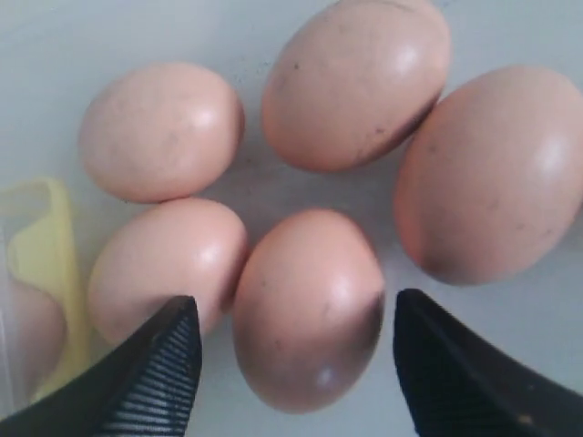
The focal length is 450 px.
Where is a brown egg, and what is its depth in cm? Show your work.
Pixel: (308, 307)
Edges: (304, 411), (312, 209)
Size in the image = sqrt((312 - 304)^2 + (411 - 209)^2) = 202 px
Physical size: about 5.4 cm
Depth = focal length * physical size / size in the image = 450 * 5.4 / 202 = 12.0 cm
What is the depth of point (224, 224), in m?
0.13
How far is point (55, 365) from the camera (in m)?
0.15
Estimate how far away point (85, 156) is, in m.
0.14
